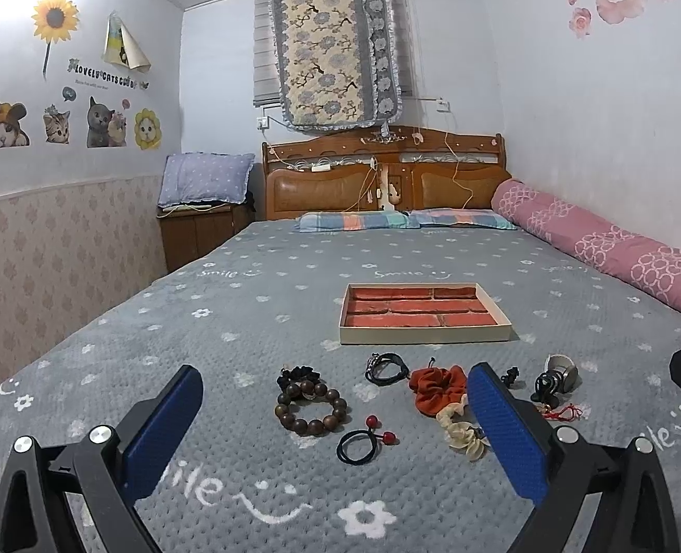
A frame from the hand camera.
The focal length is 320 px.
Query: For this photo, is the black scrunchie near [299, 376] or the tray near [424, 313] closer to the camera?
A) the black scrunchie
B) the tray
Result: A
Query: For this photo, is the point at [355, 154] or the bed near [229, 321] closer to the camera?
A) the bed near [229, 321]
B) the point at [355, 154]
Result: A
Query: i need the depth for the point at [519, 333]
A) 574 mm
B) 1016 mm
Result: A
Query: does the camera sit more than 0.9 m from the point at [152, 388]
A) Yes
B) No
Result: B
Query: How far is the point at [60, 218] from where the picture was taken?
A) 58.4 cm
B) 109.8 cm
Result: B
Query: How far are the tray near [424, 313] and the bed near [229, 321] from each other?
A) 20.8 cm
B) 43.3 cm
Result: B
